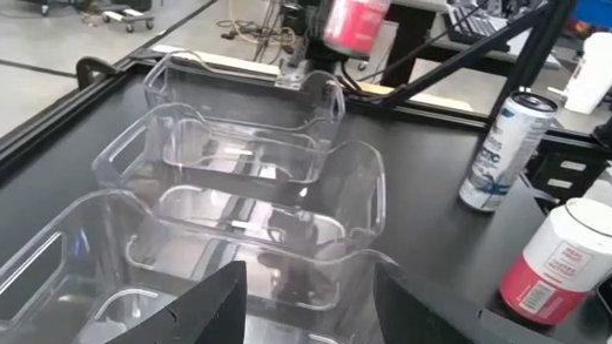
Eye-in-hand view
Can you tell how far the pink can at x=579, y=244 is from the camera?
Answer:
The camera is 0.322 metres from the pink can at x=579, y=244.
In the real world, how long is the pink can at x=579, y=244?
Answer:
Estimated 0.127 metres.
